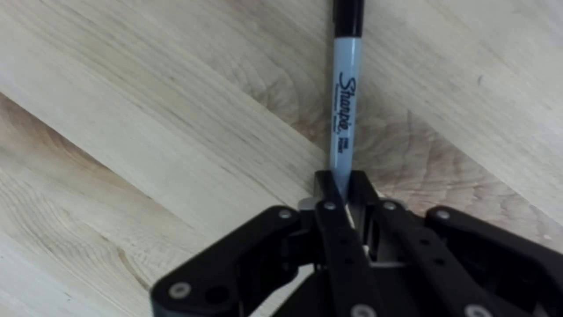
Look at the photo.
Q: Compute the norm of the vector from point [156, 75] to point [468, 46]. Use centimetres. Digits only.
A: 15.7
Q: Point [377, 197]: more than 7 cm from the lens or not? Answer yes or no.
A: Yes
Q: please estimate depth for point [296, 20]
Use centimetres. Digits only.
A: 15.9
